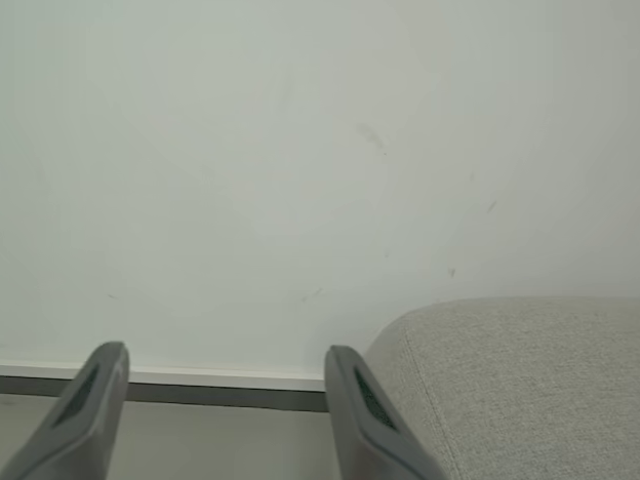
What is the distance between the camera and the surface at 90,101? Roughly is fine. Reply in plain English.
The range from the camera to the surface at 90,101 is 24 inches.
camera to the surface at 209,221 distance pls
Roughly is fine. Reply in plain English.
The surface at 209,221 has a depth from the camera of 27 inches.
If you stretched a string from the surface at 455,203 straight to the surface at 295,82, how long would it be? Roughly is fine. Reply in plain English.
The 3D distance between the surface at 455,203 and the surface at 295,82 comes to 10 inches.
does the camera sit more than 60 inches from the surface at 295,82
Nope.
